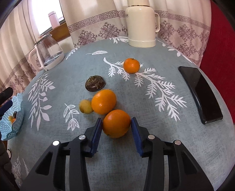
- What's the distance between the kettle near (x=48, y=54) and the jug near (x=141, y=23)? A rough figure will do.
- Measured in 3D, the distance from the kettle near (x=48, y=54) to the jug near (x=141, y=23) is 19 inches.
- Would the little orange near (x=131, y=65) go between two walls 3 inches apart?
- yes
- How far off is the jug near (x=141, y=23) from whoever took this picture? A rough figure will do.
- From the look of it, the jug near (x=141, y=23) is 10 inches from the camera.
